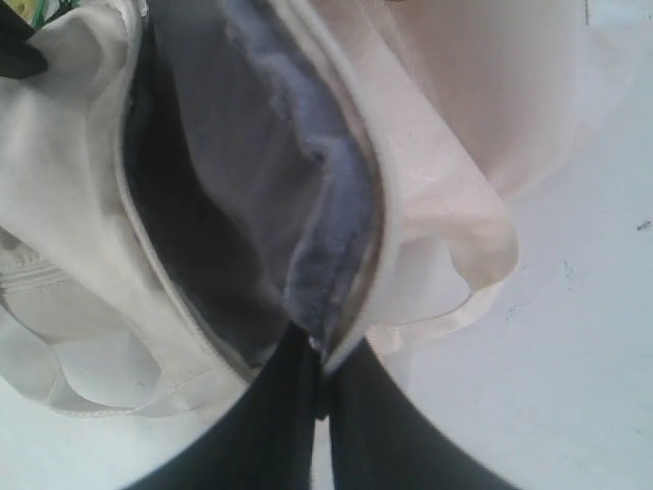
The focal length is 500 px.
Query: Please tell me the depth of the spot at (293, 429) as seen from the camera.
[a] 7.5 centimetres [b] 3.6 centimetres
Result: [a] 7.5 centimetres
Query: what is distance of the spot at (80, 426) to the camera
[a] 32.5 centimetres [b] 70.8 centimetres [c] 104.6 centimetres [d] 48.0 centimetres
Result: [a] 32.5 centimetres
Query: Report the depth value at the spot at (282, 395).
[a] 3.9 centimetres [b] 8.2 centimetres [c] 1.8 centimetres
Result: [b] 8.2 centimetres
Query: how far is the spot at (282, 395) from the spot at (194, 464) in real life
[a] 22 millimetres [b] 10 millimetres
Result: [a] 22 millimetres
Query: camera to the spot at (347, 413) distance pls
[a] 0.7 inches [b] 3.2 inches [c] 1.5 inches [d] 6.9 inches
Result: [b] 3.2 inches
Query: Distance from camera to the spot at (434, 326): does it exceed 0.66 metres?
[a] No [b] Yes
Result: [a] No
